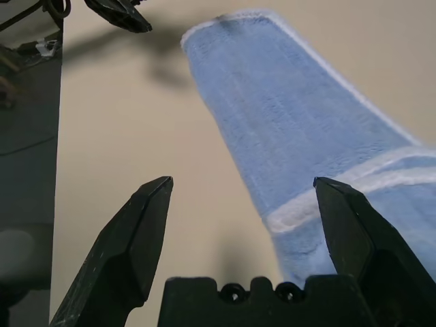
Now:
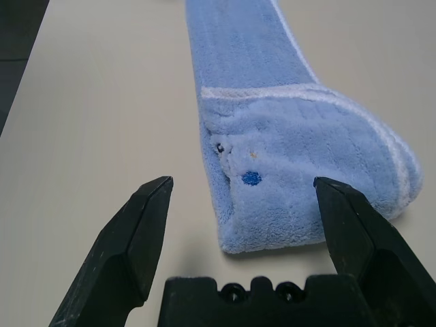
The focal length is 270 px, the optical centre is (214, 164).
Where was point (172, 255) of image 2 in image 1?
out of view
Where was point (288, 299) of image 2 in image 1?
on the gripper
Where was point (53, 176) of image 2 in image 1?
out of view
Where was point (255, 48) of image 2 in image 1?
[303, 114]
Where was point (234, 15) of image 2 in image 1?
[256, 73]
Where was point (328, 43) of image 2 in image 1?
[388, 68]
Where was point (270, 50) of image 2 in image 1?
[323, 110]
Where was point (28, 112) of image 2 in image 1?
hidden
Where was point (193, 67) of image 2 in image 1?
[237, 168]
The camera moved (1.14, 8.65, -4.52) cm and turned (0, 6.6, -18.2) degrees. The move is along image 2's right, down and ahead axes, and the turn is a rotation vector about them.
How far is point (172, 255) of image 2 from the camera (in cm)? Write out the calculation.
In image 1: out of view, so can't triangulate
Depth: about 15.0 cm
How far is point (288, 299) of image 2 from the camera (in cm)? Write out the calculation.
In image 1: it moves with the camera, so can't triangulate
Depth: about 6.5 cm
